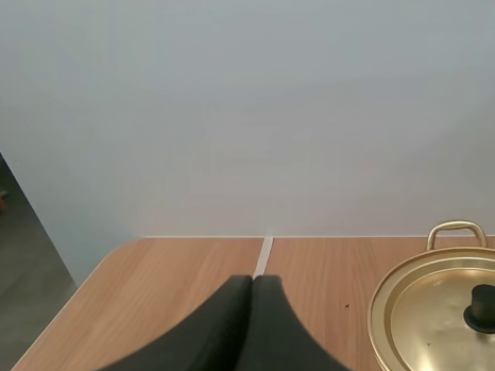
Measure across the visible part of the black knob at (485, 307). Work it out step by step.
Physical size ≈ 3.3 cm
Endpoints: (483, 332), (487, 284)
Size in pixels = √((487 − 483)² + (332 − 284)²) = 48 px
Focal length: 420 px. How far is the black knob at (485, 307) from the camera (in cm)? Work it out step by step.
Distance = focal length × physical size / size in pixels = 420 × 3.3 / 48 = 28.9 cm
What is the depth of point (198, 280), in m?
0.484
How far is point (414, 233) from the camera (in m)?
0.509
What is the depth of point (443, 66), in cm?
40.0
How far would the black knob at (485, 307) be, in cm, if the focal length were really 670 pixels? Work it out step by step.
Distance = focal length × physical size / size in pixels = 670 × 3.3 / 48 = 46.1 cm
